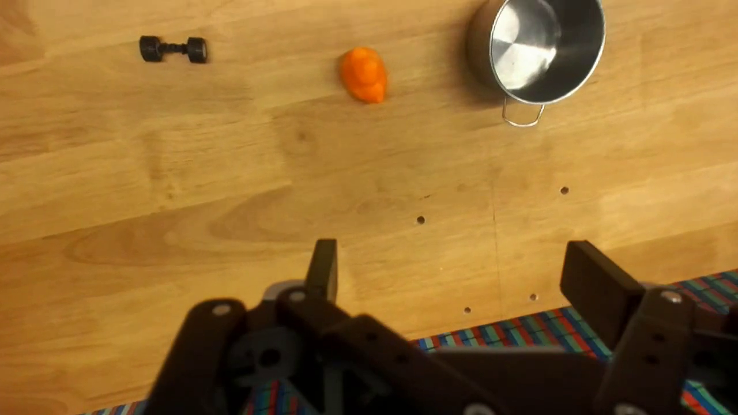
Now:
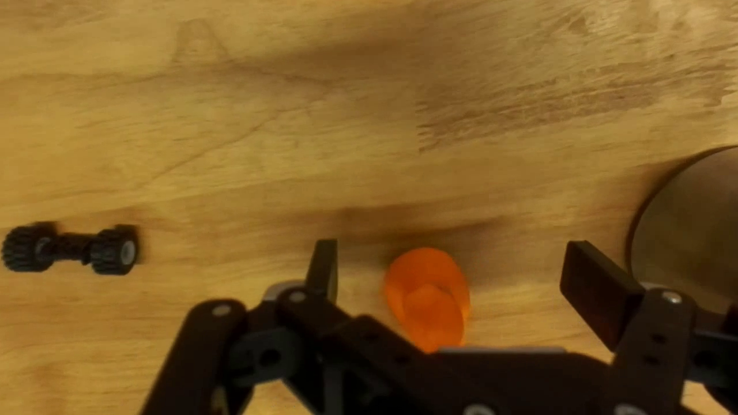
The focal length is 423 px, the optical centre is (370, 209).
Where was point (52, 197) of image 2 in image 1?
[159, 23]
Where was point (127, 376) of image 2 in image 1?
[197, 139]
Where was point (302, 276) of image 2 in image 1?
[296, 70]
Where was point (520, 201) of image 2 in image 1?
[409, 21]
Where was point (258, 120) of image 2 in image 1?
out of view
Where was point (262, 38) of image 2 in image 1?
out of view
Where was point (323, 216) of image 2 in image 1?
[306, 32]
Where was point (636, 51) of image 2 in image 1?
out of view
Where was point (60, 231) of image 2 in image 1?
[161, 42]
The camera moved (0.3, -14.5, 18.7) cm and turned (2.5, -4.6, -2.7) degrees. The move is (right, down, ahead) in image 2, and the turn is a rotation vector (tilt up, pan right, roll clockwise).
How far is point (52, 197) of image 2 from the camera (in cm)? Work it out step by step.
Match in image 1: (159, 23)
Lens distortion: small
Corrected for the turn = (159, 23) rotated by (-2.5, 4.6, 2.7) degrees = (211, 42)
Disparity in x = 211 - 52 = 159 px
Pixels from centre = 211 - 370 = -159 px
Depth = (focal length × move right - pixels from centre × move ahead) / disparity = (423 × 0.3 - (-159) × 18.7) / 159 = (126.9 - (-2973.3)) / 159 = 3100.2 / 159 = 19.5 cm
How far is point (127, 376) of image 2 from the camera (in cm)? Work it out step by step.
Match in image 1: (197, 139)
Lens distortion: small
Corrected for the turn = (197, 139) rotated by (-2.5, 4.6, 2.7) degrees = (239, 153)
Disparity in y = 153 - 376 = -223 px
Pixels from centre = 153 - 209 = -56 px
Depth = (focal length × move down - pixels from centre × move ahead) / disparity = (423 × (-14.5) - (-56) × 18.7) / (-223) = (-6133.5 - (-1047.2)) / (-223) = -5086.3 / (-223) = 22.8 cm
